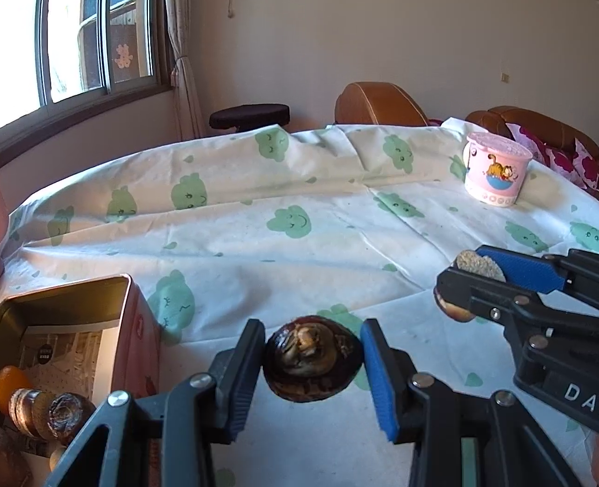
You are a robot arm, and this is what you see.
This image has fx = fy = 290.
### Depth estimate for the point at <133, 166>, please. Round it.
~32 cm

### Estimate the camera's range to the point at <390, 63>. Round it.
~194 cm

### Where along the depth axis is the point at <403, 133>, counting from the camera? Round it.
~39 cm

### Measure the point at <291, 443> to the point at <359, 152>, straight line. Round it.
~34 cm

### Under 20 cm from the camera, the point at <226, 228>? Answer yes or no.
no

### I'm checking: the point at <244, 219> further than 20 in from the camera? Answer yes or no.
no

